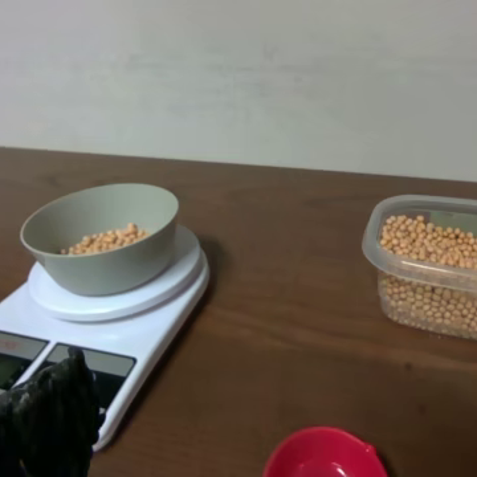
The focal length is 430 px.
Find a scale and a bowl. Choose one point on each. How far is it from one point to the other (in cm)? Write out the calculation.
Scale: at (121, 325), depth ≈ 32.5 cm
Bowl: at (97, 210), depth ≈ 39.2 cm
Offset in the image plane ≈ 10.4 cm
Depth offset = 39.2 - 32.5 = 6.7 cm
Straight-line distance = √(offset in the image plane² + depth offset²) = √(10.4² + 6.7²) = 12.4 cm
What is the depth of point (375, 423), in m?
0.276
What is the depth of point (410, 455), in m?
0.256
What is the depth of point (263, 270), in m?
0.420
